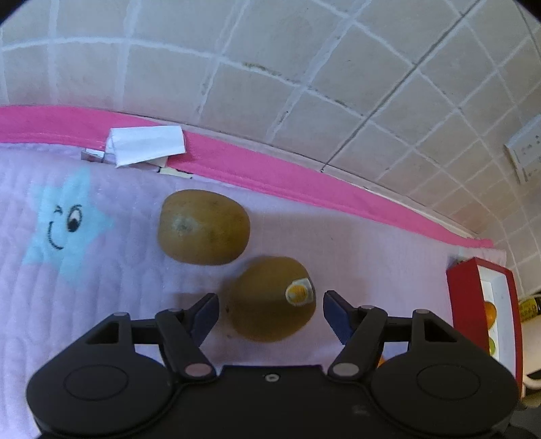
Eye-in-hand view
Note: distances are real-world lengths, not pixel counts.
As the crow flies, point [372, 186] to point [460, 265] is 22.5cm.
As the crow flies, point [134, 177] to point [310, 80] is 16.7cm.
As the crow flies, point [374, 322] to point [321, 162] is 22.1cm.
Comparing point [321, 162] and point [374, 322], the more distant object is point [321, 162].
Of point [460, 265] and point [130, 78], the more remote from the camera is point [460, 265].
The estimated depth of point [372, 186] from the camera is 31.1cm.
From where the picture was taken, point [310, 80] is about 18.0cm away.
